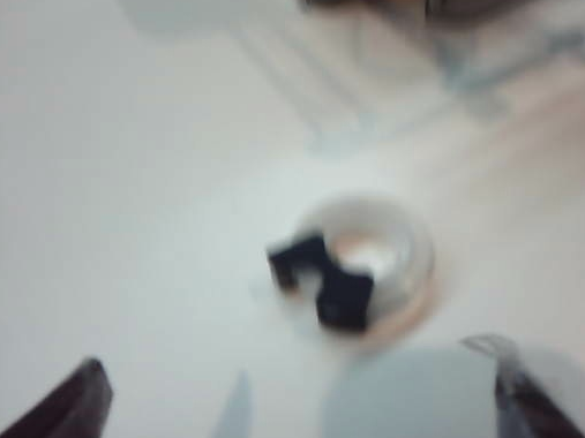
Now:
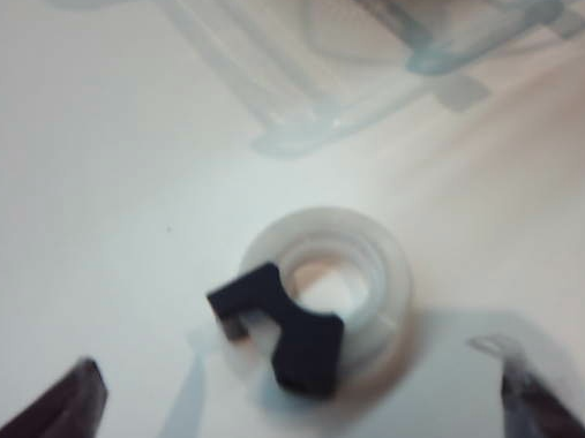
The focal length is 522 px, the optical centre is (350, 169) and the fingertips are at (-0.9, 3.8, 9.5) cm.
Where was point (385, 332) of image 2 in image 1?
[409, 287]
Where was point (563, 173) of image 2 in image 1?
[574, 178]
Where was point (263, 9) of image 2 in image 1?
[319, 37]
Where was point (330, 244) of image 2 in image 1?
[366, 219]
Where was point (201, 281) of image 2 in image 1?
[259, 243]
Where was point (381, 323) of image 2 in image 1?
[405, 280]
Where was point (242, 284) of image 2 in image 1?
[294, 242]
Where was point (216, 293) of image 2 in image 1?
[273, 247]
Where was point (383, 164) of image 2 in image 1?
[416, 163]
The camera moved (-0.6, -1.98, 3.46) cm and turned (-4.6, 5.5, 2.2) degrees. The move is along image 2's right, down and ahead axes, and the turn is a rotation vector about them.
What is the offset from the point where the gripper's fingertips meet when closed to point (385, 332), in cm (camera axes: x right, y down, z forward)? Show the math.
Match in image 1: (409, 287)
Lens distortion: small
With the camera's turn undone = (409, 287) rotated by (4.6, -5.5, -2.2) degrees = (362, 242)
Shift in y = 242 − 332 = -90 px
Pixels from centre = 242 − 169 = 73 px
Depth = (focal length × move down − pixels from centre × move ahead) ÷ shift = (522 × (-1.98) − 73 × 3.46) ÷ (-90) = (-1033.56 − 252.58) ÷ (-90) = -1286.14 ÷ (-90) = 14.3 cm
Right of the camera = (x − centre x) × depth ÷ focal length = (385 − 350) × 14.3 ÷ 522 = 1.0 cm
Down from the camera = (y − centre y) × depth ÷ focal length = (332 − 169) × 14.3 ÷ 522 = 4.5 cm
Offset = (right, down, depth) − fingertips = (1.0, 4.5, 14.3) − (-0.9, 3.8, 9.5) = (1.9, 0.7, 4.8) cm
If I closed now, would that point be between the fingertips? no
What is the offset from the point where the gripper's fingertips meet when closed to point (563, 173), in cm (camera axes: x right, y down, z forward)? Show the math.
Match in image 1: (574, 178)
Lens distortion: small
With the camera's turn undone = (574, 178) rotated by (4.6, -5.5, -2.2) degrees = (517, 129)
Shift in x = 517 − 563 = -46 px
Pixels from centre = 517 − 350 = 167 px
Depth = (focal length × move right − pixels from centre × move ahead) ÷ shift = (522 × (-0.6) − 167 × 3.46) ÷ (-46) = (-313.2 − 577.82) ÷ (-46) = -891.02 ÷ (-46) = 19.4 cm
Right of the camera = (x − centre x) × depth ÷ focal length = (563 − 350) × 19.4 ÷ 522 = 7.9 cm
Down from the camera = (y − centre y) × depth ÷ focal length = (173 − 169) × 19.4 ÷ 522 = 0.1 cm
Offset = (right, down, depth) − fingertips = (7.9, 0.1, 19.4) − (-0.9, 3.8, 9.5) = (8.8, -3.7, 9.9) cm
If I closed now, would that point be between the fingertips? no
